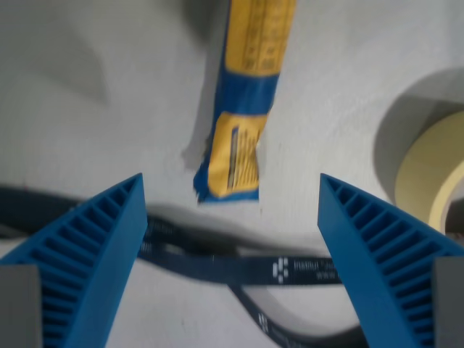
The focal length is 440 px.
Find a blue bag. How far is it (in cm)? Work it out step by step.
Position in the image: (243, 109)
Endpoints: (215, 95), (270, 105)
Size in the image = √((270 − 215)² + (105 − 95)²) = 56 px
True size ≈ 3.0 cm
Distance = focal length × true size / size in the image = 440 × 3.0 / 56 = 23.6 cm
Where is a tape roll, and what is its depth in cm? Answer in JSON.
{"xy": [432, 185], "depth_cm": 24.0}
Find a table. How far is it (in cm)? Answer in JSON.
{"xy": [94, 87], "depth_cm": 25.5}
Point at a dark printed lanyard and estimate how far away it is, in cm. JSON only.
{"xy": [246, 267], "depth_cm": 28.6}
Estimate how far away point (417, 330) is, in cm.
9.4
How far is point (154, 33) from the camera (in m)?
0.244
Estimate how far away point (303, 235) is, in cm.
29.7
